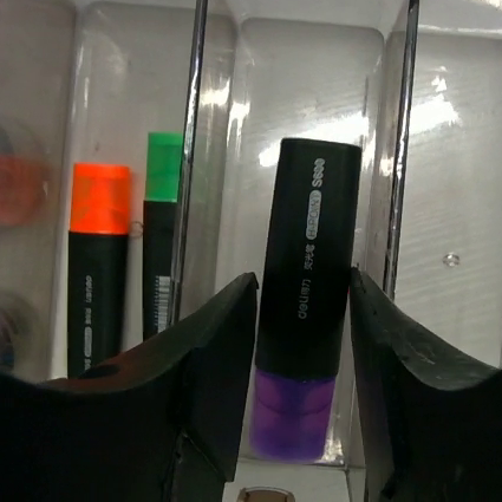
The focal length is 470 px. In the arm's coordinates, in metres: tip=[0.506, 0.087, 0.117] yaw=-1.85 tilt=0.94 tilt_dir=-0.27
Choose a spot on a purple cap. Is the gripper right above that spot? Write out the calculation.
Purple cap: pixel (291, 408)
Where the gripper would land: (302, 282)
Error right in the image ≈ -0.004 m
Error up in the image ≈ -0.038 m
Image right, in the arm's axes = (cos(yaw), sin(yaw)) = (cos(-1.85), sin(-1.85)) = (-0.276, -0.961)
Image up, in the arm's axes = (-sin(yaw), cos(yaw)) = (0.961, -0.276)
Move = error right · image right + error up · image up = -0.004 · (-0.276, -0.961) + (-0.038) · (0.961, -0.276) = (-0.035, 0.014) m
New position = tip + move = (0.506, 0.087) + (-0.035, 0.014) = (0.471, 0.101) m
Length of the move = √((-0.035)² + 0.014²) = 0.038 m
Lined up (within 0.02 m)? 0.038 ≥ 0.02, so no
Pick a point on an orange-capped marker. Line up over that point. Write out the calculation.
Orange-capped marker: pixel (99, 213)
Where the gripper would land: (302, 282)
Error right in the image ≈ -0.095 m
Error up in the image ≈ 0.028 m
Image right, in the arm's axes = (cos(yaw), sin(yaw)) = (cos(-1.85), sin(-1.85)) = (-0.276, -0.961)
Image up, in the arm's axes = (-sin(yaw), cos(yaw)) = (0.961, -0.276)
Move = error right · image right + error up · image up = -0.095 · (-0.276, -0.961) + 0.028 · (0.961, -0.276) = (0.053, 0.084) m
New position = tip + move = (0.506, 0.087) + (0.053, 0.084) = (0.559, 0.171) m
Length of the move = √(0.053² + 0.084²) = 0.099 m
Lined up before the move (within 0.02 m)? 0.099 ≥ 0.02, so no
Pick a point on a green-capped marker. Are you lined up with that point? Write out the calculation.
Green-capped marker: pixel (165, 144)
Where the gripper would land: (302, 282)
Error right in the image ≈ -0.065 m
Error up in the image ≈ 0.059 m
Image right, in the arm's axes = (cos(yaw), sin(yaw)) = (cos(-1.85), sin(-1.85)) = (-0.276, -0.961)
Image up, in the arm's axes = (-sin(yaw), cos(yaw)) = (0.961, -0.276)
Move = error right · image right + error up · image up = -0.065 · (-0.276, -0.961) + 0.059 · (0.961, -0.276) = (0.075, 0.046) m
New position = tip + move = (0.506, 0.087) + (0.075, 0.046) = (0.581, 0.133) m
Length of the move = √(0.075² + 0.046²) = 0.088 m
Lined up (within 0.02 m)? 0.088 ≥ 0.02, so no
